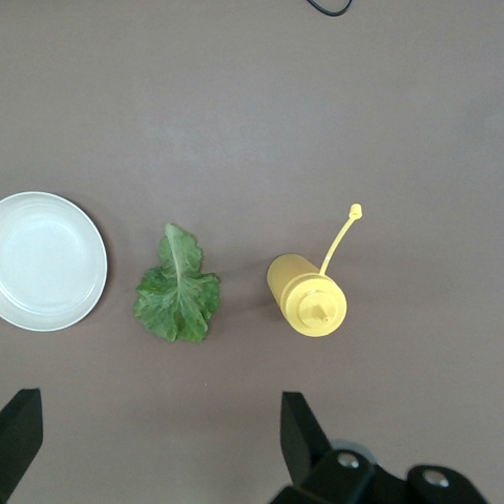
the leaf @ (176,303) camera range:
568 mm.
width of the leaf @ (176,303) in scene:
110 mm.
Euclidean the yellow squeeze bottle @ (312,301)–the leaf @ (176,303):
220 mm.
depth to the yellow squeeze bottle @ (312,301):
400 mm.
